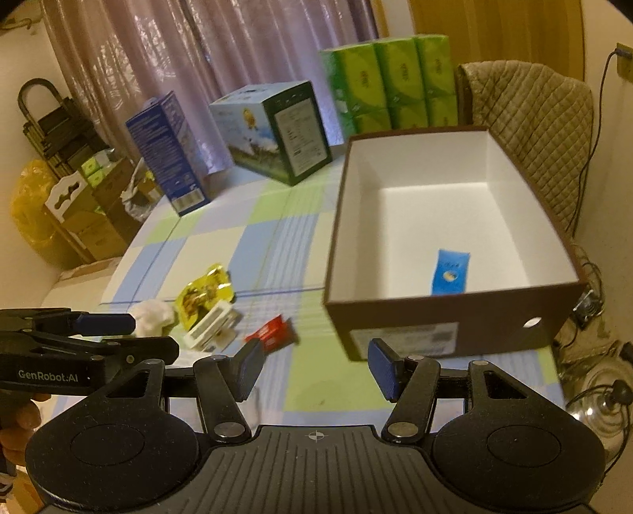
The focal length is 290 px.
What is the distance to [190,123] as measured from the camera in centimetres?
135.1

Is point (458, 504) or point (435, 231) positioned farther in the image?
point (435, 231)

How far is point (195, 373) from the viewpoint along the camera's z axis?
8.3 cm

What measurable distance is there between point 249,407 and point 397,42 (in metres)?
0.61

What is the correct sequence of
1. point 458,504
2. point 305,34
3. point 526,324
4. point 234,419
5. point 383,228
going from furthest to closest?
point 305,34 → point 383,228 → point 526,324 → point 234,419 → point 458,504

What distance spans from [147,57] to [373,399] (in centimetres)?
175.1

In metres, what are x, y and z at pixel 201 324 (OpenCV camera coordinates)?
(-0.160, 0.072, 0.393)

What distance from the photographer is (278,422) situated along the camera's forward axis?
299mm

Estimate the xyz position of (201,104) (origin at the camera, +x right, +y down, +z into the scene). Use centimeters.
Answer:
(-58.6, -87.0, 127.3)

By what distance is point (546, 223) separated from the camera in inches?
9.93

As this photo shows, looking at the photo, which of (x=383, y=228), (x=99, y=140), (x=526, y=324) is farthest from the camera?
(x=99, y=140)

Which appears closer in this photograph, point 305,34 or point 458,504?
point 458,504

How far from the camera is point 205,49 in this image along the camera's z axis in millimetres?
1054

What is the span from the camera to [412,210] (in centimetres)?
46.8

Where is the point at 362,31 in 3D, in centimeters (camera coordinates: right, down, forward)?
(21.0, -105.9, 96.4)

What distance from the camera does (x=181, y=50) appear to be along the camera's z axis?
3.397 feet

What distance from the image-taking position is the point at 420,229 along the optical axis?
43.4 centimetres

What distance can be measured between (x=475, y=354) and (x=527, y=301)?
0.337 ft

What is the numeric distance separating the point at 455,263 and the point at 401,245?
3.44 inches

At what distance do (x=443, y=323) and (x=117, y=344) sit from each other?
25.0cm

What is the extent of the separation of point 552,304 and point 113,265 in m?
1.48

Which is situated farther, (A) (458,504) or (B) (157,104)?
(B) (157,104)

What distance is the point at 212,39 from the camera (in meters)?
1.01
